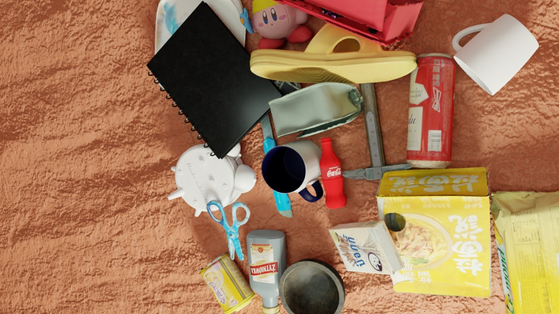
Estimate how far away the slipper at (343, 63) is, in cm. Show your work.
Edges: (250, 54), (416, 57)
Physical span parallel to the image plane ≈ 25.5 cm
Apparent span = √((416 − 250)² + (57 − 54)²) = 166 px
Focal length ≈ 500 px
Distance from the camera = focal length × physical span ÷ apparent span = 500 × 25.5 ÷ 166 = 76.8 cm
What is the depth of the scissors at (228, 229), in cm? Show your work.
Edges: (241, 201), (241, 260)
Physical span parallel to the image plane ≈ 10.9 cm
Apparent span = 260 − 201 = 59 px
Distance from the camera = focal length × physical span ÷ apparent span = 500 × 10.9 ÷ 59 = 92.4 cm
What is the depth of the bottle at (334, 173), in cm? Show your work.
Edges: (325, 137), (337, 208)
Physical span parallel to the image plane ≈ 12.1 cm
Apparent span = √((337 − 325)² + (208 − 137)²) = 72 px
Distance from the camera = focal length × physical span ÷ apparent span = 500 × 12.1 ÷ 72 = 84.0 cm
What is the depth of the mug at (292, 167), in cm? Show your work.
Edges: (307, 139), (307, 201)
Physical span parallel to the image plane ≈ 10.5 cm
Apparent span = 201 − 139 = 62 px
Distance from the camera = focal length × physical span ÷ apparent span = 500 × 10.5 ÷ 62 = 84.7 cm
